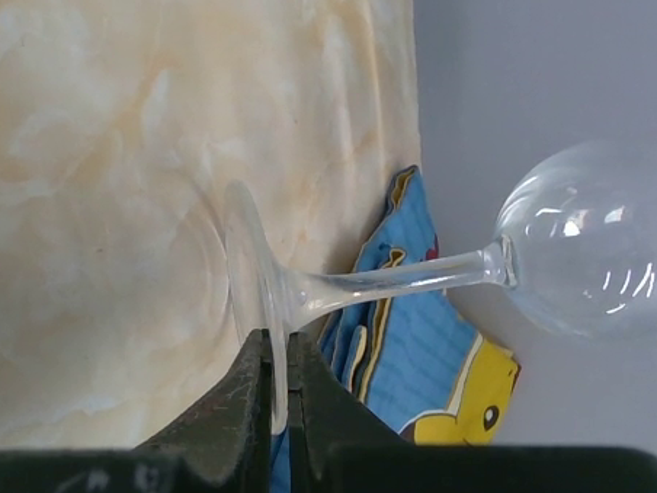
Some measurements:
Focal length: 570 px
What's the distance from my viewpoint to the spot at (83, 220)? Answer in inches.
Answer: 5.4
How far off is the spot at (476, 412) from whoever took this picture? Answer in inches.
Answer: 14.9
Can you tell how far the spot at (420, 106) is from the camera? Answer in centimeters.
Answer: 30.7
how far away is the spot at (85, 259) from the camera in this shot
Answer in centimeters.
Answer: 13.8
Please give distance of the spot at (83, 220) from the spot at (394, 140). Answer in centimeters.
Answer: 17.9
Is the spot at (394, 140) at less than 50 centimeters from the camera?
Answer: Yes
